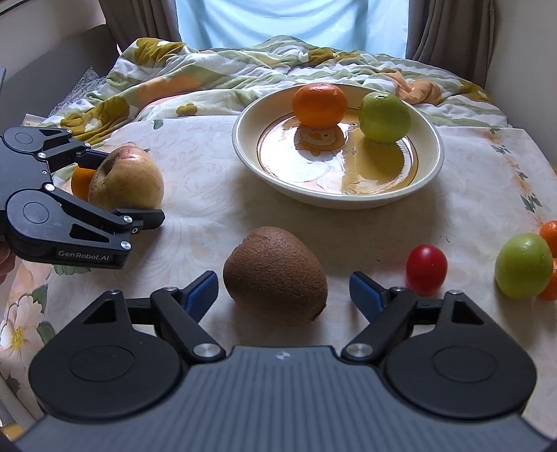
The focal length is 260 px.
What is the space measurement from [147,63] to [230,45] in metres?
0.631

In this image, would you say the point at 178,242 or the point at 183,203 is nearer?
the point at 178,242

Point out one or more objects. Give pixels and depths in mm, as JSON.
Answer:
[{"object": "cloth-covered table", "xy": [209, 216], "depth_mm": 204}, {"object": "red cherry tomato", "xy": [426, 269], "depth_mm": 138}, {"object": "small orange fruit", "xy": [80, 183], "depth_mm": 196}, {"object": "brown kiwi", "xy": [276, 274], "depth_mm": 110}, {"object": "cream bowl", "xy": [426, 174], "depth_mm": 177}, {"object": "green apple", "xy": [385, 116], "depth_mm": 209}]

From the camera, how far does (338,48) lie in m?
1.182

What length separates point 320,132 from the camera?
0.259m

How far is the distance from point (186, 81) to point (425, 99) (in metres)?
0.776

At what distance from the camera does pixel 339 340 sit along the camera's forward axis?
5.37 inches

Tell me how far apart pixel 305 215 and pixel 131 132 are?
0.288 metres

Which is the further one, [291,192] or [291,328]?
[291,192]

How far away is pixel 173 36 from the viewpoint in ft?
3.594

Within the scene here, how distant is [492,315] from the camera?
0.419 feet

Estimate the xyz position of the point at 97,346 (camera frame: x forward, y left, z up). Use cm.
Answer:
(4.8, 4.8, -3.4)

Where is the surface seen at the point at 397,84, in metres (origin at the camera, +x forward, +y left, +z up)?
(0.654, -0.346, 0.388)

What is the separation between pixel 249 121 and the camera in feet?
0.803

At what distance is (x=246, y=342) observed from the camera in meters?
0.140

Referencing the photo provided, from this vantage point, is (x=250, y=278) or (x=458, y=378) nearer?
(x=458, y=378)

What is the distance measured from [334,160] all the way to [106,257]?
0.197 meters

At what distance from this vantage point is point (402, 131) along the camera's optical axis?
215mm
